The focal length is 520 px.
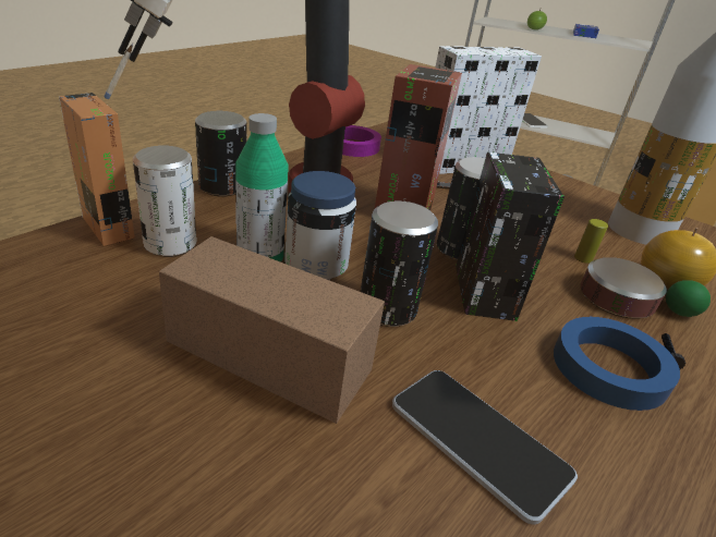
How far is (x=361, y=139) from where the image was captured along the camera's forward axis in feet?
3.396

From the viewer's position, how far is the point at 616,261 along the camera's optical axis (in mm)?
676

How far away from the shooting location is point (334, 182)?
597 millimetres

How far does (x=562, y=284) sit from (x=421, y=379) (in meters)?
0.282

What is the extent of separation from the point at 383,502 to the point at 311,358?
0.121m

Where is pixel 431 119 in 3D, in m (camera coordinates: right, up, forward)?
(0.092, 0.190, 0.675)

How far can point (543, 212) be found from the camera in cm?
53.1

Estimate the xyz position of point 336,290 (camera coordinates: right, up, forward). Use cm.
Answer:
(-2.0, -1.9, 46.8)

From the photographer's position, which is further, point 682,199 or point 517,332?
point 682,199

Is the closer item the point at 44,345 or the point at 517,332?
the point at 44,345

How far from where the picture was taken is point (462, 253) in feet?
2.158

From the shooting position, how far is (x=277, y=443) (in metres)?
0.426

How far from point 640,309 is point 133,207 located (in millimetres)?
659

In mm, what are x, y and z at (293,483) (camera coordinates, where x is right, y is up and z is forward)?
(-50, -165, 399)

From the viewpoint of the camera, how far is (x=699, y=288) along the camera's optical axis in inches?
24.95

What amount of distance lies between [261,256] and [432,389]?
0.203 m

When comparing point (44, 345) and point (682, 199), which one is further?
point (682, 199)

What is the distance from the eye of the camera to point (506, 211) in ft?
1.747

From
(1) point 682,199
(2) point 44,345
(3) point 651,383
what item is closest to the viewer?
(2) point 44,345

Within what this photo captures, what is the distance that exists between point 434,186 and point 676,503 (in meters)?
0.473

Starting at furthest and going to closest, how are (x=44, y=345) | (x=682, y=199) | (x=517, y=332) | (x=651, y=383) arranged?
(x=682, y=199)
(x=517, y=332)
(x=651, y=383)
(x=44, y=345)

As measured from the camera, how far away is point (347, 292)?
0.467 metres

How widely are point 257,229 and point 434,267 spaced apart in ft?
0.763
